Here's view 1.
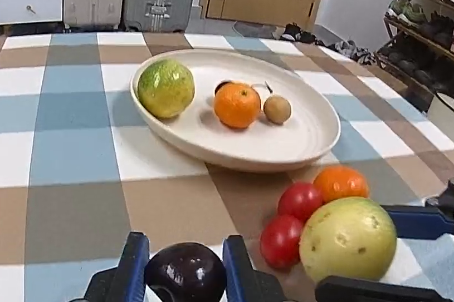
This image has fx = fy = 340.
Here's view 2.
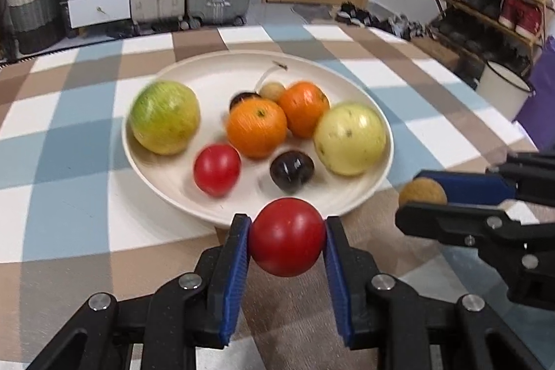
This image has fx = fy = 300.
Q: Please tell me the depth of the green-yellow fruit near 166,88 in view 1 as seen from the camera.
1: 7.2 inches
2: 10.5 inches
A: 2
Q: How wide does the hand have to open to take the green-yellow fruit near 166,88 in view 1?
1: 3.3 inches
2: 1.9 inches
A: 2
